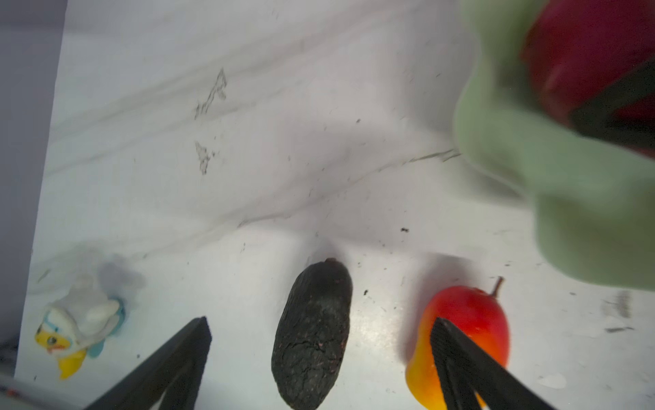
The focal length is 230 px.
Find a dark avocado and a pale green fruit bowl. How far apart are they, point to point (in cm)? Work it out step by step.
Dark avocado: at (315, 320), depth ~ 14.7 cm
Pale green fruit bowl: at (585, 182), depth ~ 16.0 cm
Offset in the image plane ~ 20.6 cm
Depth offset = 16.0 - 14.7 = 1.3 cm
Distance = sqrt(offset in the image plane**2 + depth offset**2) = sqrt(20.6**2 + 1.3**2) = 20.6 cm
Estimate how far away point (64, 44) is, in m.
0.234
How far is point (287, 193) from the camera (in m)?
0.197
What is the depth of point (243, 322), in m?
0.201
